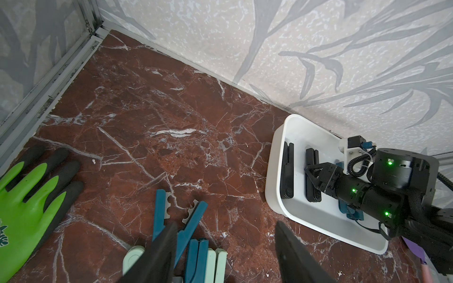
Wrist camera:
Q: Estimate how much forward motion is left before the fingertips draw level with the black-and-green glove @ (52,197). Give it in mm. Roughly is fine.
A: 113 millimetres
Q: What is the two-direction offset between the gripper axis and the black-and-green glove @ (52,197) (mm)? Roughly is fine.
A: 259 millimetres to the left / 90 millimetres down
